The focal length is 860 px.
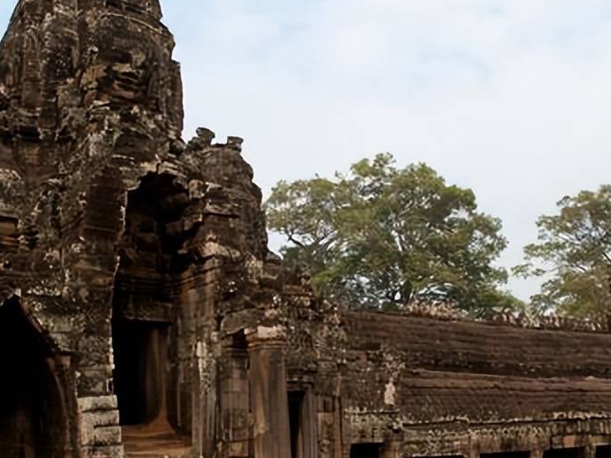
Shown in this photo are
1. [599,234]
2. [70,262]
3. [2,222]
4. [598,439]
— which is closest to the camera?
[70,262]

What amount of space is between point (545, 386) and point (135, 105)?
1157 centimetres

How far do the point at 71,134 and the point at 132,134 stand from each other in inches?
74.7

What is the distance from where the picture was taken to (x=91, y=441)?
11.0 m

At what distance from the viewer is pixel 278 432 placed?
11552 mm

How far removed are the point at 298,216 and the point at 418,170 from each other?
6.23 metres

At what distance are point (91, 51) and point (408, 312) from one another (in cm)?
1045

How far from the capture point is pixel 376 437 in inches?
592

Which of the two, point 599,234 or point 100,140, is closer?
point 100,140

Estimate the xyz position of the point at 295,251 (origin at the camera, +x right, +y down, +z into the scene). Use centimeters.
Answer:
(-47, 112, 4246)

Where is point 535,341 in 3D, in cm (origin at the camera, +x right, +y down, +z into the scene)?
(628, 306, 2316)

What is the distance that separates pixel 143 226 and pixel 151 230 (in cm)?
15

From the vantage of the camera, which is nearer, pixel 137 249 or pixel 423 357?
pixel 137 249

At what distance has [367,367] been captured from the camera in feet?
50.0

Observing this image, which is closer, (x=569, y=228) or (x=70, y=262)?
(x=70, y=262)

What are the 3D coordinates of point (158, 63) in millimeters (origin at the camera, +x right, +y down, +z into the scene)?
(-2649, -2987, 15870)

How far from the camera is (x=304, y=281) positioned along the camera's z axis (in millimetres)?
16875

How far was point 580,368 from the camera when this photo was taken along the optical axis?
2343cm

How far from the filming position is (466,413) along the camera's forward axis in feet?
54.9

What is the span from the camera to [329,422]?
14.1m

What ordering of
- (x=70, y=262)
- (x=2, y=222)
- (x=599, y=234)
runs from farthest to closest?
(x=599, y=234) → (x=2, y=222) → (x=70, y=262)

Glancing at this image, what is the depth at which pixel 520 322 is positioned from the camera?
23.9 meters

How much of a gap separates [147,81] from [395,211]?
2746 centimetres
